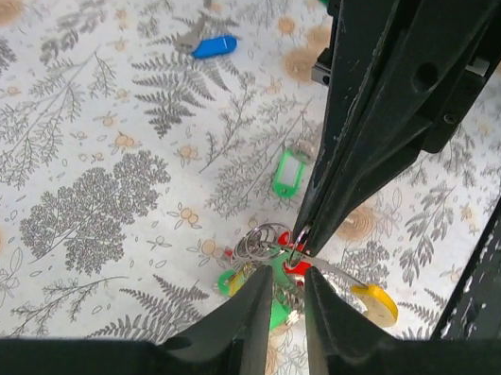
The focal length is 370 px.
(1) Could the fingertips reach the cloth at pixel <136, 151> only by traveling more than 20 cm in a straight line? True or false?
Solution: True.
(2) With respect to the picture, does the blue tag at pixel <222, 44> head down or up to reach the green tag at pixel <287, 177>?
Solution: down
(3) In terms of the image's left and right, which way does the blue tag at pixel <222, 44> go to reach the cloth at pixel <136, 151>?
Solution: left
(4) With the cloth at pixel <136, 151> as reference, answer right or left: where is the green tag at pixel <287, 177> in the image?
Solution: right
